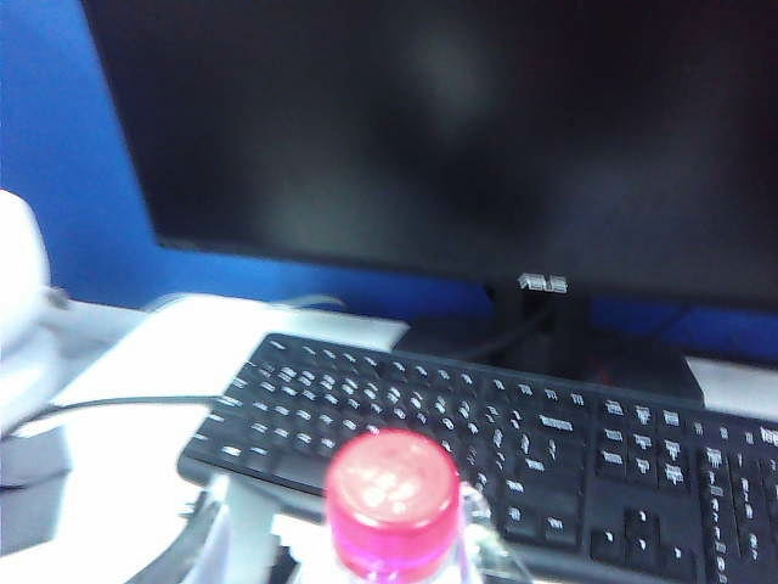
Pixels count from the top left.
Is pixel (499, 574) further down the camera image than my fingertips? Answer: yes
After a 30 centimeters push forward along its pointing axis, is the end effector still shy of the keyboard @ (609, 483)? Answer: no
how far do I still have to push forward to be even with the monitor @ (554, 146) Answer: 25.6 centimeters
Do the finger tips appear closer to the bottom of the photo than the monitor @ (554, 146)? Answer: yes
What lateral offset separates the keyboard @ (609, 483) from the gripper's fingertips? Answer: right by 14.6 centimeters
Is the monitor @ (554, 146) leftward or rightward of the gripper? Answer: right
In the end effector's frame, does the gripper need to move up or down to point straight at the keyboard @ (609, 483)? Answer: down
